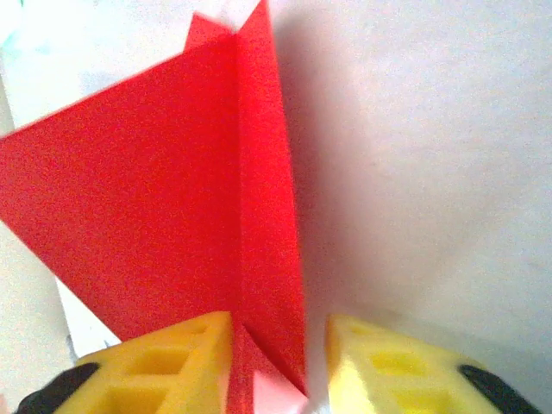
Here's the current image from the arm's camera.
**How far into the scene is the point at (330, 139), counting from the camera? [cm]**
9.3 cm

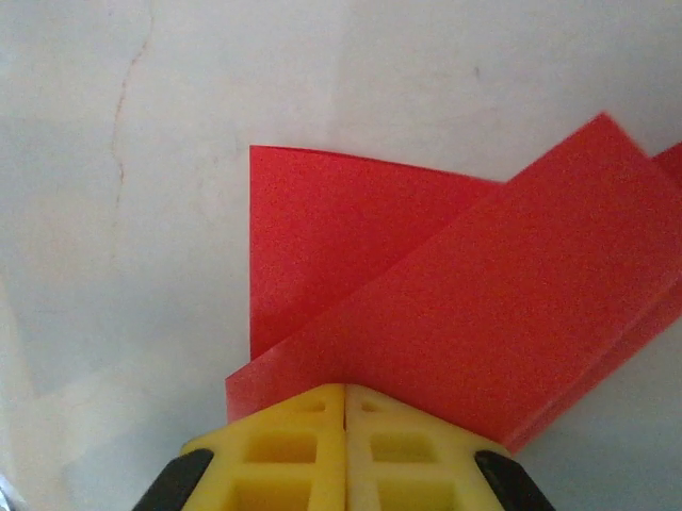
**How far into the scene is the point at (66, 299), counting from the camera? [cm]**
17.3 cm

